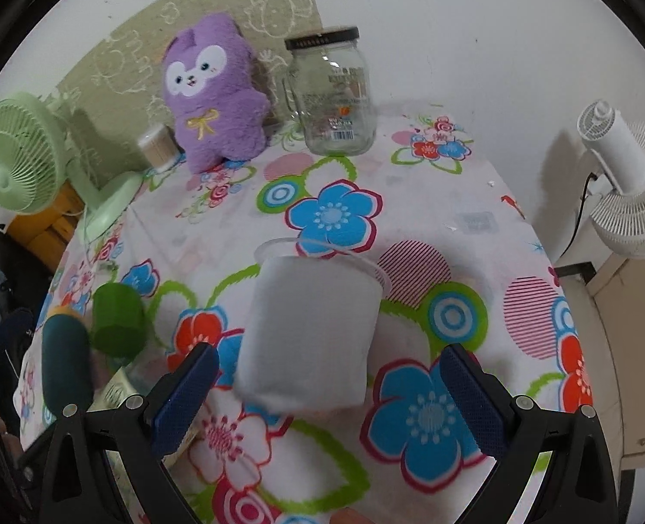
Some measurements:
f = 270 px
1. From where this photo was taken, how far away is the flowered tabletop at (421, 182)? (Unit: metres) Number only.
0.230
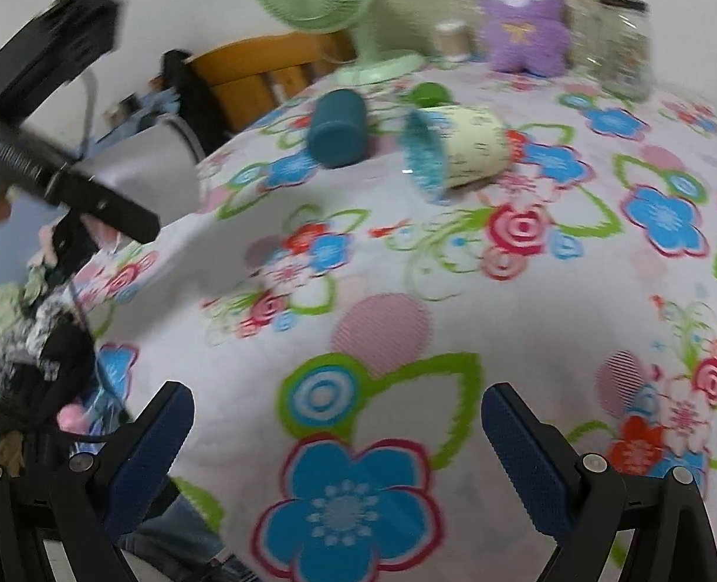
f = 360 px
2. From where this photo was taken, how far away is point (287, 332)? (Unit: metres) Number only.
0.225
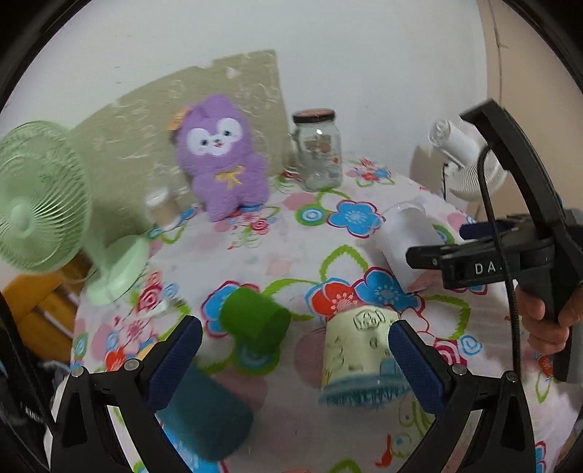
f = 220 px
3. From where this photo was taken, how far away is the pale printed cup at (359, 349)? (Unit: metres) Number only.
0.128
